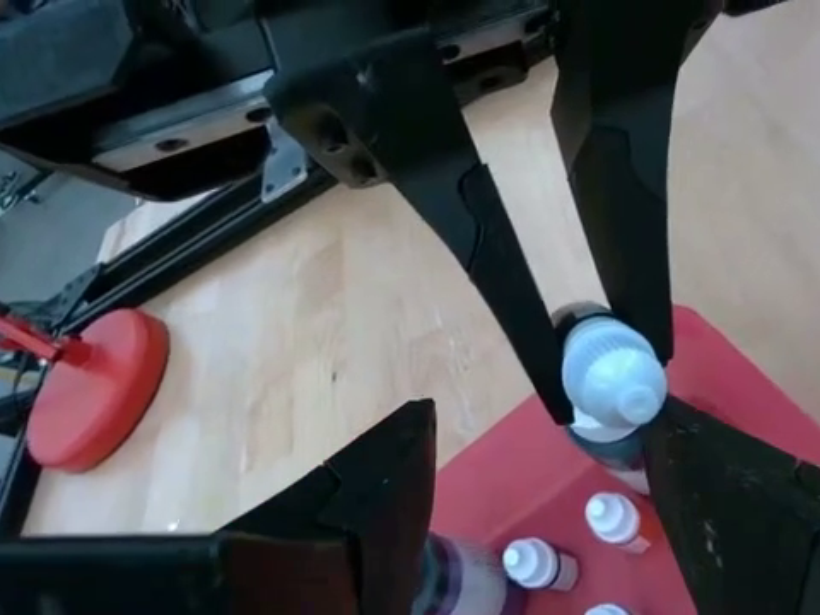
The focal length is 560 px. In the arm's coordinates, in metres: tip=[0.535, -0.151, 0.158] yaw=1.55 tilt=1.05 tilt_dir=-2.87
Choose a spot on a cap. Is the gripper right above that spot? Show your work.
Cap: at (617, 380)
Going straight down, the gripper lands at: (534, 409)
Offset right in the picture ~ 0.020 m
Offset up in the picture ~ -0.006 m (measured in the arm's xy plane; from this camera angle, the point appears above the landing spot)
Picture right, in the arm's axes = (cos(yaw), sin(yaw)) = (cos(1.55), sin(1.55)) = (0.021, 1.000)
Picture up, in the arm's axes = (-sin(yaw), cos(yaw)) = (-1.000, 0.021)
Move = offset right * picture right + offset up * picture up = 0.020 * (0.021, 1.000) + (-0.006) * (-1.000, 0.021) = (0.006, 0.020) m
Goal = tip + move = (0.535, -0.151) + (0.006, 0.020) = (0.541, -0.131) m
Length of the move = sqrt(0.006**2 + 0.020**2) = 0.021 m
Lined up (within 0.02 m)? 0.021 >= 0.02, so no
